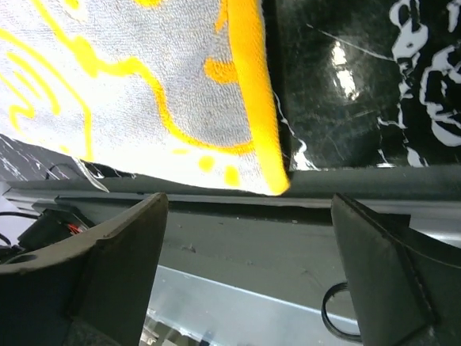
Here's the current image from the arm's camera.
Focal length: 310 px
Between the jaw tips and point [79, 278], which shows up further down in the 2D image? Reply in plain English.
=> In the 2D image, point [79, 278] appears further down.
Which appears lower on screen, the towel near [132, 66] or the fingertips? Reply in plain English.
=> The fingertips are lower in the image.
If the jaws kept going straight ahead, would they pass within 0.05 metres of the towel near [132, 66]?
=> Nope.
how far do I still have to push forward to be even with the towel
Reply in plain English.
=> Ignoring sideways offset, the towel is ahead of the fingertips along the gripper's axis by 0.066 metres.
